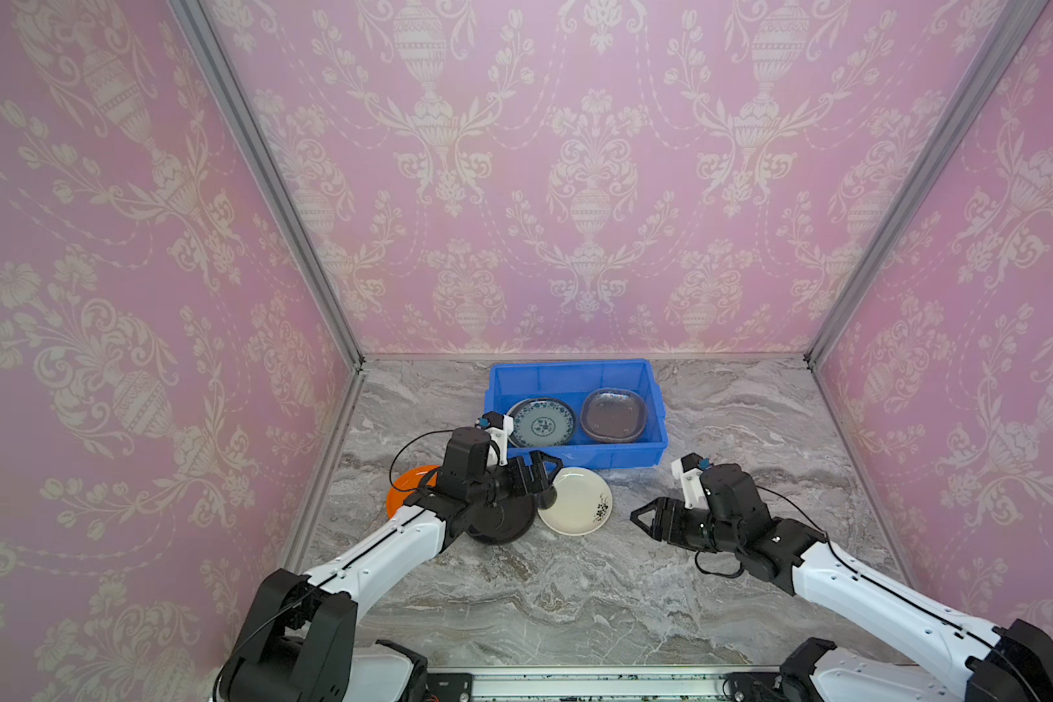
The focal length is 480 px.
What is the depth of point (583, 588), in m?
0.869
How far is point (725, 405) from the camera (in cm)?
113.9
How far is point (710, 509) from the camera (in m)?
0.669
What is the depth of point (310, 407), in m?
1.073
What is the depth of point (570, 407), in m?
1.091
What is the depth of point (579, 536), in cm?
92.8
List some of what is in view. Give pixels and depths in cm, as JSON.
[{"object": "brownish glass plate", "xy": [612, 414], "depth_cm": 110.0}, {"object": "black round plate", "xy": [501, 518], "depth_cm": 77.0}]
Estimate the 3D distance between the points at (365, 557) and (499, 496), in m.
0.266
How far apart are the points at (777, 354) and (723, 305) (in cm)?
24.8
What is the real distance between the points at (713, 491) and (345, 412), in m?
0.905
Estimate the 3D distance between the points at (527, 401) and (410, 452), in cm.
28.3
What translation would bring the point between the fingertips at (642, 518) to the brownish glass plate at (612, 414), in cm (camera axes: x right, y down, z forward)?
-2.0, -17.2, 27.9
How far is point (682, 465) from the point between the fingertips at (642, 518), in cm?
11.9
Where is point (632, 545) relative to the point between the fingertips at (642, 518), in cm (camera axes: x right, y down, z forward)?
-0.3, 7.4, 9.6
